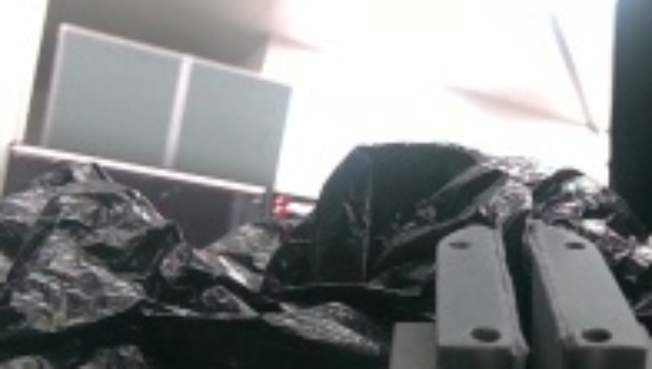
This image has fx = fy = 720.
Looking at this photo, what's the depth of the spot at pixel (174,91)?
Somewhere near 2.23 metres.
Depth to the spot at pixel (161,121), please.
Maybe 2.22 metres.
Is the spot at pixel (274,34) more than 8 metres from where the picture was taken? (Y/N)
N
From where the camera stands, is the spot at pixel (31,121) or the spot at pixel (1,98) closer?
It looks like the spot at pixel (1,98) is nearer.
Which sits closer to the camera, the spot at pixel (460,91) or the spot at pixel (477,360), in this frame?
The spot at pixel (477,360) is the nearer one.
I want to know how far the spot at pixel (1,98) is from the spot at pixel (161,121).
Looks like 0.67 metres.
